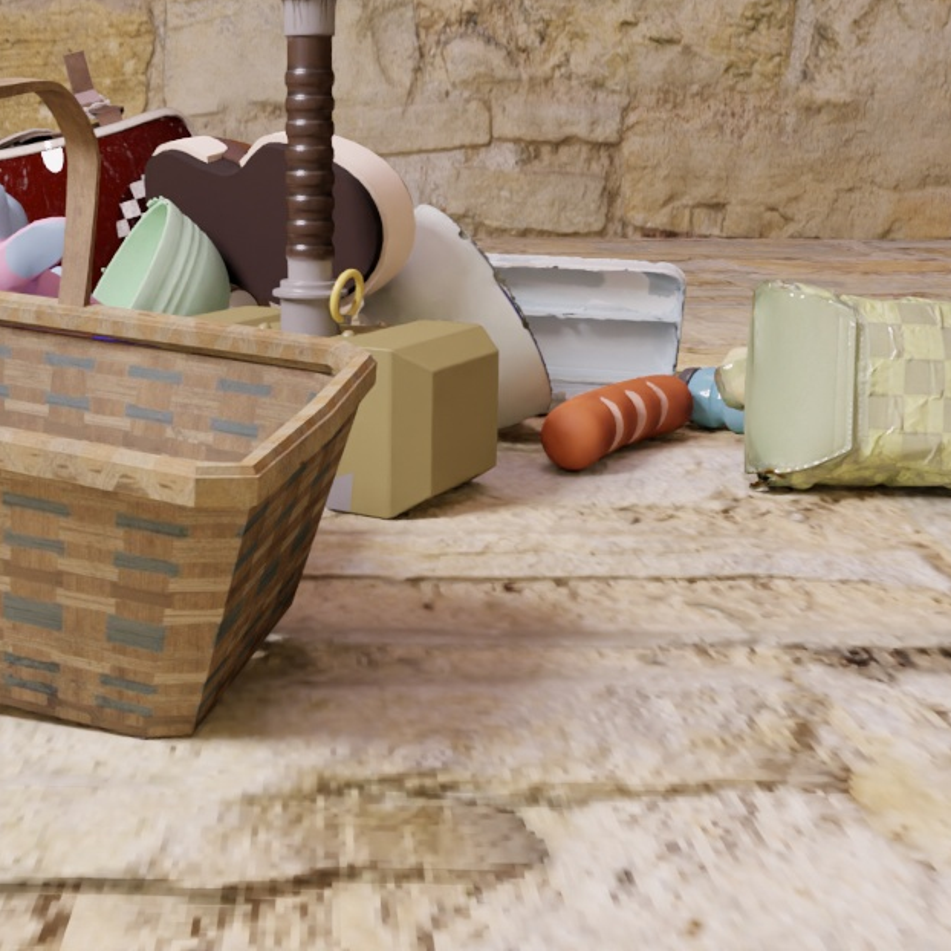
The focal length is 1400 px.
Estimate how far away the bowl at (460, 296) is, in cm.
89.1
